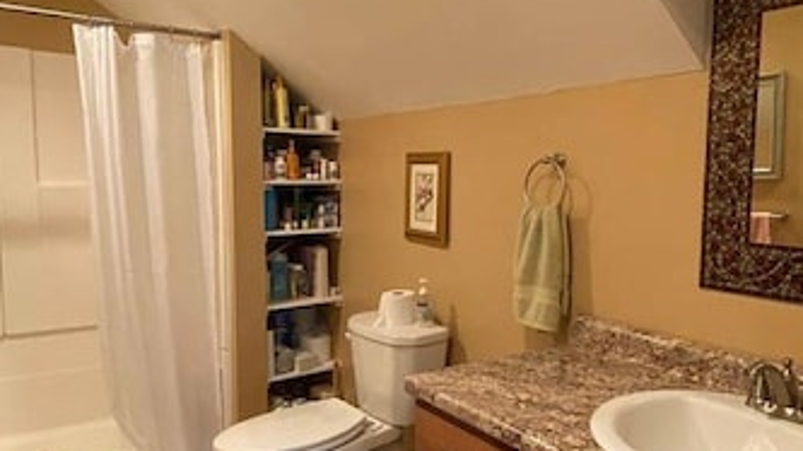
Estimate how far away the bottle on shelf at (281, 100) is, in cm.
277.3
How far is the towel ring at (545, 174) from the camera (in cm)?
192.6
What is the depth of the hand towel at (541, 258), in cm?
184.8
